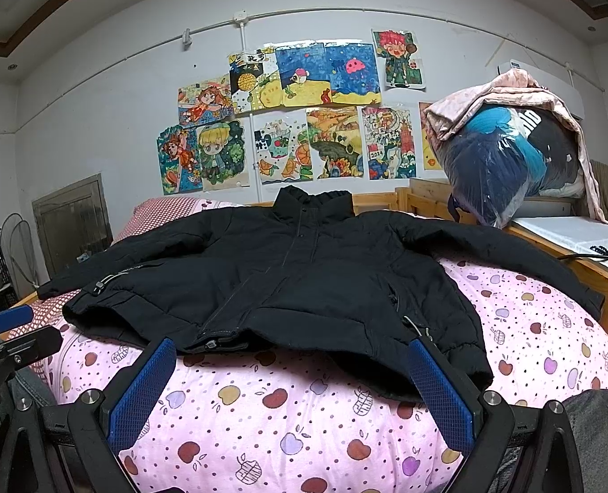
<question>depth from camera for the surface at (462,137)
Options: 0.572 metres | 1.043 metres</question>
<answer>0.572 metres</answer>
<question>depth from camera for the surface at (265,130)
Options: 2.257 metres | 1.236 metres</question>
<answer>1.236 metres</answer>
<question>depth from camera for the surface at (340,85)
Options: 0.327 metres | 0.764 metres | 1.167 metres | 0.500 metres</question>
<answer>1.167 metres</answer>
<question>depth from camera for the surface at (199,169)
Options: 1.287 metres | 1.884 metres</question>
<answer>1.287 metres</answer>
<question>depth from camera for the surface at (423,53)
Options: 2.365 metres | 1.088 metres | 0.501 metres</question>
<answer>1.088 metres</answer>
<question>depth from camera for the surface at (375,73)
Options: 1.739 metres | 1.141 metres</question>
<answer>1.141 metres</answer>
